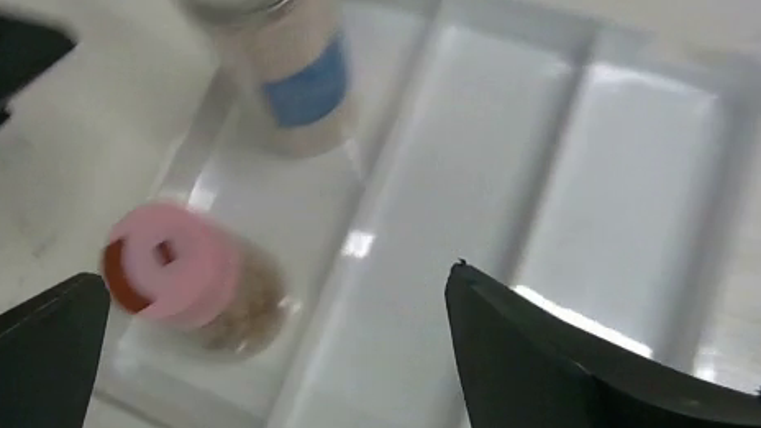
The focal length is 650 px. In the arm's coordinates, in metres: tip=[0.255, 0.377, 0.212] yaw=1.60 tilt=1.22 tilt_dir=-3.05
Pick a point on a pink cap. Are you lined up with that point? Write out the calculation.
Pink cap: at (171, 263)
Going straight down, the gripper lands at: (363, 364)
Gap right in the picture: about -0.057 m
Gap up in the picture: about 0.028 m
Picture right, in the arm's axes = (cos(yaw), sin(yaw)) = (cos(1.60), sin(1.60)) = (-0.029, 1.000)
Picture up, in the arm's axes = (-sin(yaw), cos(yaw)) = (-1.000, -0.029)
Move = gap right * picture right + gap up * picture up = -0.057 * (-0.029, 1.000) + 0.028 * (-1.000, -0.029) = (-0.026, -0.058) m
New position = tip + move = (0.255, 0.377) + (-0.026, -0.058) = (0.229, 0.319) m
Length of the move = sqrt((-0.026)^2 + (-0.058)^2) = 0.064 m
Lined up (within 0.02 m)? 0.064 >= 0.02, so no
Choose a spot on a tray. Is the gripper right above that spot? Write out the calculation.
Tray: at (546, 146)
Going straight down, the gripper lands at: (363, 364)
Gap right in the picture: about 0.102 m
Gap up in the picture: about 0.106 m
Picture right, in the arm's axes = (cos(yaw), sin(yaw)) = (cos(1.60), sin(1.60)) = (-0.029, 1.000)
Picture up, in the arm's axes = (-sin(yaw), cos(yaw)) = (-1.000, -0.029)
Move = gap right * picture right + gap up * picture up = 0.102 * (-0.029, 1.000) + 0.106 * (-1.000, -0.029) = (-0.109, 0.099) m
New position = tip + move = (0.255, 0.377) + (-0.109, 0.099) = (0.146, 0.476) m
Length of the move = sqrt((-0.109)^2 + 0.099^2) = 0.147 m
Lined up (within 0.02 m)? 0.147 >= 0.02, so no
